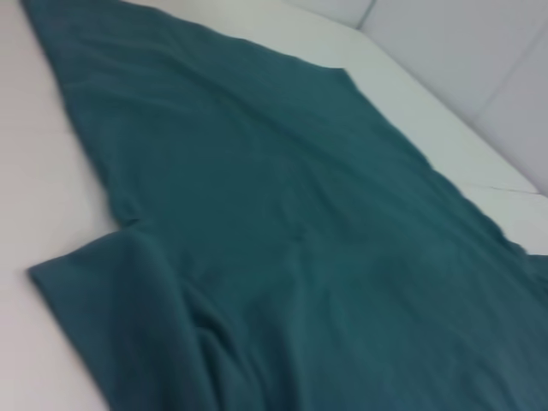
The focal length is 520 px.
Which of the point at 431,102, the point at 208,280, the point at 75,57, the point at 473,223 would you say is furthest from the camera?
the point at 431,102

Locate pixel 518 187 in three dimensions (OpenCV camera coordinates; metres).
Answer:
(0.421, -0.036, 0.887)

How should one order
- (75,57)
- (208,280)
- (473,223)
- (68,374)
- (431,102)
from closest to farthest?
(68,374) < (208,280) < (75,57) < (473,223) < (431,102)

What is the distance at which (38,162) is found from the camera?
36.1 centimetres

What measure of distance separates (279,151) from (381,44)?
2.556 ft

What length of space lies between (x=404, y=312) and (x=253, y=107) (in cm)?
29.9

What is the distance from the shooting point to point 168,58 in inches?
23.46

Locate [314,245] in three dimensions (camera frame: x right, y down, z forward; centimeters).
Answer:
(3.9, 3.2, 44.3)

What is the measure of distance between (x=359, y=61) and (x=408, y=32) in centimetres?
21.1

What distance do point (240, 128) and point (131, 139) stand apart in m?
0.144

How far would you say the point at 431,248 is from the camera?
0.544 m

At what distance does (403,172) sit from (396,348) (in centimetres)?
33.4

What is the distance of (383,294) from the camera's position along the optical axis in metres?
0.436

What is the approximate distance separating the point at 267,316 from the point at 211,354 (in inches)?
2.31

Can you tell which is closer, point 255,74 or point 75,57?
point 75,57

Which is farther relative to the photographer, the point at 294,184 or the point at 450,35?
the point at 450,35

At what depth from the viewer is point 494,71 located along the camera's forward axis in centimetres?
101.5

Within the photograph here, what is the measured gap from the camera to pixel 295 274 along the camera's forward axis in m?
0.395

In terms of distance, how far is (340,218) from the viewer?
502 millimetres

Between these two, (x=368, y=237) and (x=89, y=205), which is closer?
(x=89, y=205)

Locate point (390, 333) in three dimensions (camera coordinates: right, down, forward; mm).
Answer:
(93, 96, 399)

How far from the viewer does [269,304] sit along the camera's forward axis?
350 millimetres

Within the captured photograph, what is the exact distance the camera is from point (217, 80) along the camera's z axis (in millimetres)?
619
